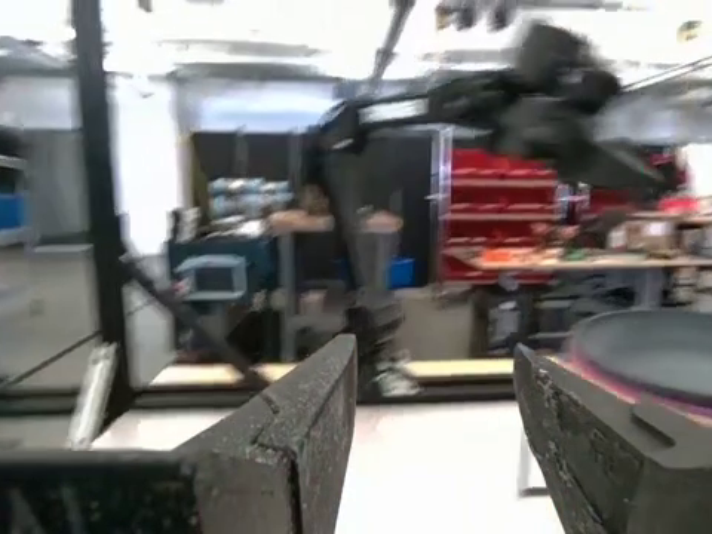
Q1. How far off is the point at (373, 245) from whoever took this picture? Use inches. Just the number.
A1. 27.8

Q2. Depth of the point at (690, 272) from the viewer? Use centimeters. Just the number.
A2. 353.4

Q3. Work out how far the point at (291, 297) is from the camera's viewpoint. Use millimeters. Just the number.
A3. 2727

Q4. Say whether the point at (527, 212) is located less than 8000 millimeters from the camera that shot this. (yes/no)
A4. yes

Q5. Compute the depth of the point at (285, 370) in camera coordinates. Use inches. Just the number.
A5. 32.6

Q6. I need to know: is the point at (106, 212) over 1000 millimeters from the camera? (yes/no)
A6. no

